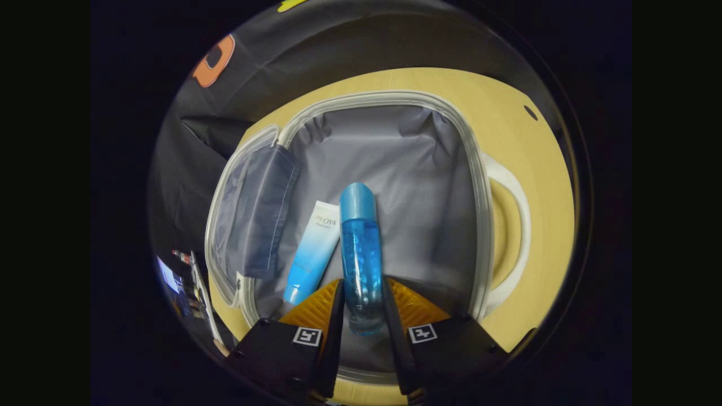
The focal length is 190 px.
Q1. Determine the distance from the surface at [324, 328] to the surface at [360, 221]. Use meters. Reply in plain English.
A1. Just about 0.093 m.

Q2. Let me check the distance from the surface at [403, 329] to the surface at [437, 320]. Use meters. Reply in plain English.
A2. approx 0.022 m

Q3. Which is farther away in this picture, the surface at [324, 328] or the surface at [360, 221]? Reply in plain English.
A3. The surface at [360, 221] is further.

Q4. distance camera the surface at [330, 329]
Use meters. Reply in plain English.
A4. Its depth is about 0.081 m.

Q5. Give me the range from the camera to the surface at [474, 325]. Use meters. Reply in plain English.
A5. 0.064 m or so.

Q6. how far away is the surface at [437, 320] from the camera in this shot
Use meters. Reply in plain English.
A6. Somewhere near 0.082 m.

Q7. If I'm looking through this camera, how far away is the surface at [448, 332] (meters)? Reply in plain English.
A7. It's 0.065 m away.

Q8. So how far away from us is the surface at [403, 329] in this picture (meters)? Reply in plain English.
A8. 0.077 m.

